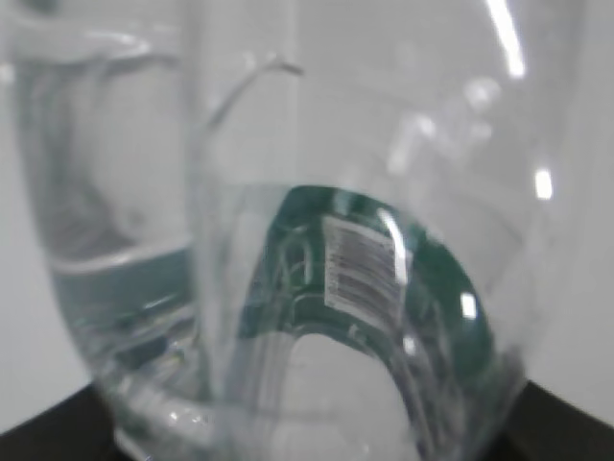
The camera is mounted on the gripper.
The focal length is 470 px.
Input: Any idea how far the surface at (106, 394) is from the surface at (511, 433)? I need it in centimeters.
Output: 6.1 cm
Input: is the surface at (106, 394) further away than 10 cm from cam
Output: No
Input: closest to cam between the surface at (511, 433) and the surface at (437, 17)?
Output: The surface at (511, 433)
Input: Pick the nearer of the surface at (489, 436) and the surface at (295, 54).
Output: The surface at (489, 436)
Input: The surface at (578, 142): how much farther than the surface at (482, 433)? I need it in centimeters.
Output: 25.4 cm
